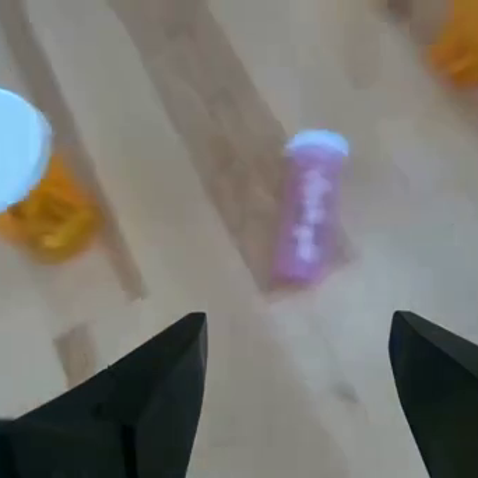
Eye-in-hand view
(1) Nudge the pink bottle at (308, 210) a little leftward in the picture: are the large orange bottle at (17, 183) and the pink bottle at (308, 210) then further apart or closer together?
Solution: Closer together.
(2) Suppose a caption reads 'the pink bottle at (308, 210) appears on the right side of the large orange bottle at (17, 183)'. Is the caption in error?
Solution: No.
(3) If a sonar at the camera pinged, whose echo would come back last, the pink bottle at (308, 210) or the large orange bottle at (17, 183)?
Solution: The pink bottle.
